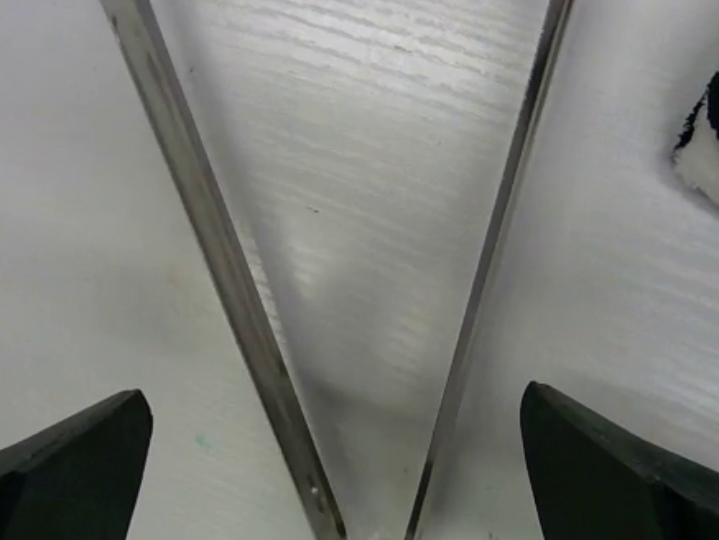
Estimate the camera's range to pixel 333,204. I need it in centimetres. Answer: 19.1
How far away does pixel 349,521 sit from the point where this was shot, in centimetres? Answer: 20.5
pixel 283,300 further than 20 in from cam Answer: No
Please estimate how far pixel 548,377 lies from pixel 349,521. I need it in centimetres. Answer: 8.0
